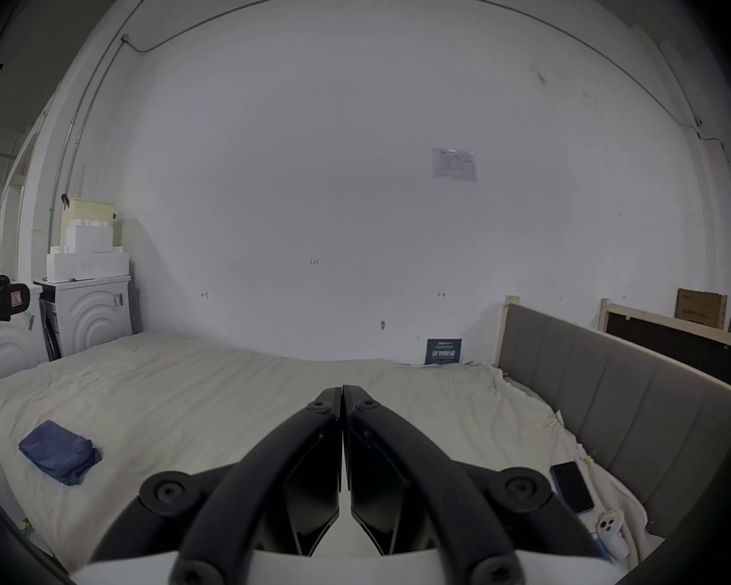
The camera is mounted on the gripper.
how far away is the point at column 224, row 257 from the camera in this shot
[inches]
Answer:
It's about 45.5 in away.
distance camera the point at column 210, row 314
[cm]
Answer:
Approximately 119.4 cm.
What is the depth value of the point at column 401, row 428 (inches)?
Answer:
Its depth is about 2.9 in.
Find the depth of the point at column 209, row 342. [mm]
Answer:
Around 1212 mm.
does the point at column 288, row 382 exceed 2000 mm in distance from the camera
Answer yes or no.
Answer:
no
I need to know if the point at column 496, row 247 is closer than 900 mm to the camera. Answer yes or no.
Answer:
no
